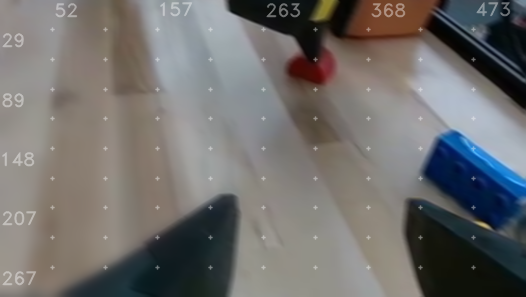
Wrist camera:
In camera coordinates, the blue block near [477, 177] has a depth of 25.2 centimetres.
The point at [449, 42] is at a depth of 45.0 centimetres.
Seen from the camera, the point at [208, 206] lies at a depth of 10.0 centimetres.
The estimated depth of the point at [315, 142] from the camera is 30.6 centimetres.
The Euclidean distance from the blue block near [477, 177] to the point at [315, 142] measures 11.3 centimetres.
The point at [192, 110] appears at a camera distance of 32.3 centimetres.
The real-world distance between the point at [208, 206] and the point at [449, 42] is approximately 43.7 centimetres.
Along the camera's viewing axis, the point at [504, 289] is 6.4 centimetres out.
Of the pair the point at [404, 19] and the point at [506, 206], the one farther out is the point at [404, 19].
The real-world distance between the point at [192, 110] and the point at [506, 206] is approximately 22.8 centimetres.
